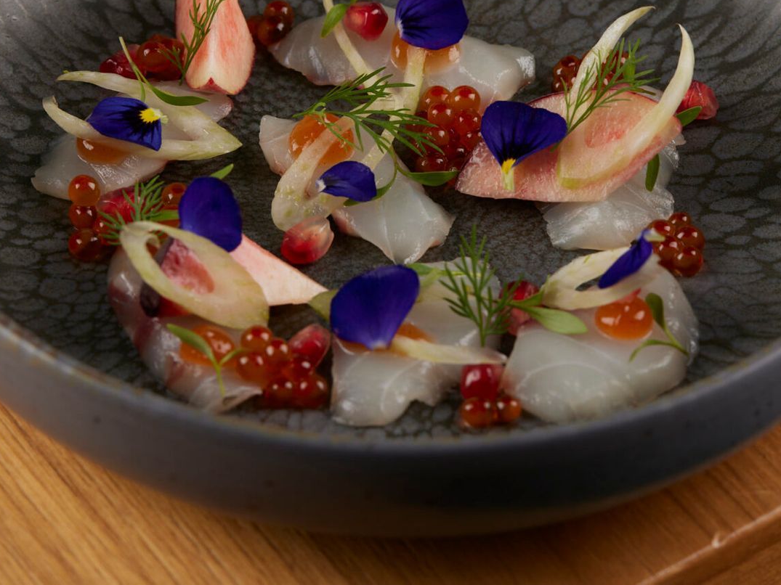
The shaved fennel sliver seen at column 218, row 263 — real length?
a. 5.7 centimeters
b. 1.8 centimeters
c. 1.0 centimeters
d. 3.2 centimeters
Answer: d
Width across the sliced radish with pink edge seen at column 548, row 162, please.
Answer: 2.3 centimeters
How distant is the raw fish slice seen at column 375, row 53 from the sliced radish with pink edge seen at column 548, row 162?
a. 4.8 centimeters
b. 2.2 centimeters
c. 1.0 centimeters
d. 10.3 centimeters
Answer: a
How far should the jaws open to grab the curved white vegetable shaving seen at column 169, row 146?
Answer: 1.0 centimeters
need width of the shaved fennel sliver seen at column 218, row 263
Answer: 1.3 centimeters
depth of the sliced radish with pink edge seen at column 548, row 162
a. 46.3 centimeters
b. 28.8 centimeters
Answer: a
